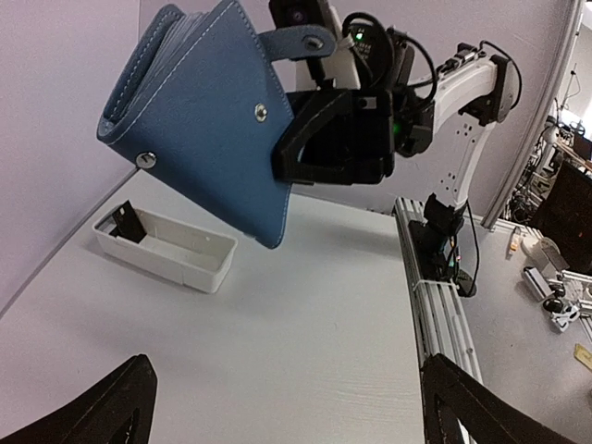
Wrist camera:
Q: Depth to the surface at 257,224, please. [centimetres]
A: About 14.9 cm
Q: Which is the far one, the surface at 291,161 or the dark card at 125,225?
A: The dark card at 125,225
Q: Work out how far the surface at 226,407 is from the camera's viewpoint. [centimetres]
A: About 36.4 cm
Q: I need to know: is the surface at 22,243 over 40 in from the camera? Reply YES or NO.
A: NO
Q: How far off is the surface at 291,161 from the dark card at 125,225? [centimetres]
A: About 49.0 cm
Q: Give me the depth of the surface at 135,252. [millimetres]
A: About 510 mm
